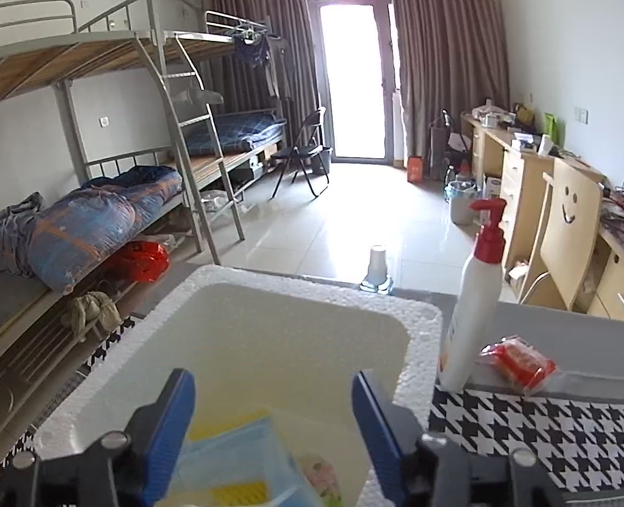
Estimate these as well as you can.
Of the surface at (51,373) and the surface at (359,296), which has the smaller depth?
the surface at (359,296)
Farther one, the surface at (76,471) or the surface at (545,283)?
the surface at (545,283)
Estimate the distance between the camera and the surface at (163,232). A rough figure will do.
about 2.22 m
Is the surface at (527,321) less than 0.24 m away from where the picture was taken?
no
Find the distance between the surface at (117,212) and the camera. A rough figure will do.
about 1.22 m
